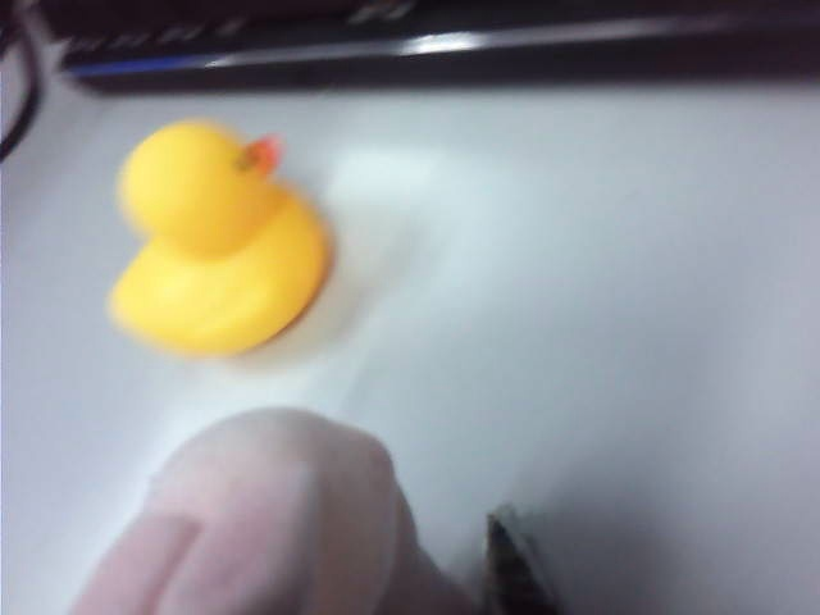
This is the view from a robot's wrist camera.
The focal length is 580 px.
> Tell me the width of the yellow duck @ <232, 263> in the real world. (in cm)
3.8cm.
